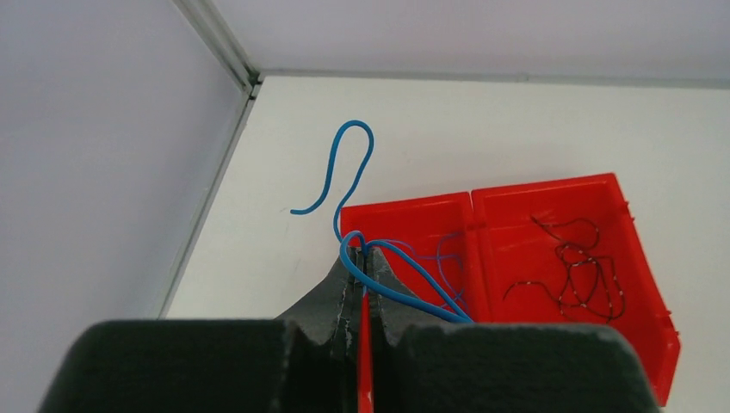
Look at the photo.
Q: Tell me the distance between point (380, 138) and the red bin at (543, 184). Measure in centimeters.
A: 21.7
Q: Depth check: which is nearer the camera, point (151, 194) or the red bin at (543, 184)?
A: red bin at (543, 184)
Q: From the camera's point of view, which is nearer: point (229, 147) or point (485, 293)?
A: point (485, 293)
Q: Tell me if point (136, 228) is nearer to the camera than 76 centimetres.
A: Yes.
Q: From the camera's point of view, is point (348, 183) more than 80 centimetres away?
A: No.
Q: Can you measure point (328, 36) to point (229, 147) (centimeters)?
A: 20.7
